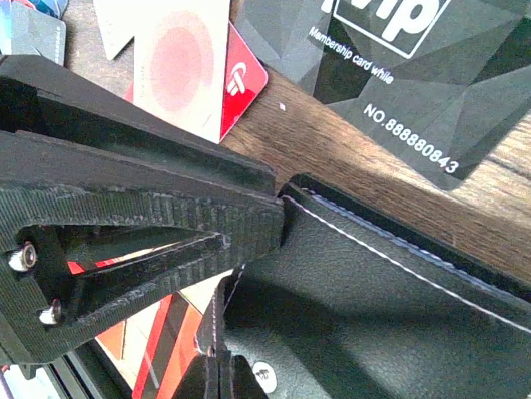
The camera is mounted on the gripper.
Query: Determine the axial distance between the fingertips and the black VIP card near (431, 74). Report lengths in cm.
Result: 2.6 centimetres or so.
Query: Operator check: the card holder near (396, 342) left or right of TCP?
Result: I'd say right.
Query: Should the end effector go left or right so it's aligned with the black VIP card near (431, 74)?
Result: From what I can see, right.
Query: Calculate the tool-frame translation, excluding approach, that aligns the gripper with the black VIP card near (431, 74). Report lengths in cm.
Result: It's 4.9 centimetres to the right and 6.8 centimetres up.
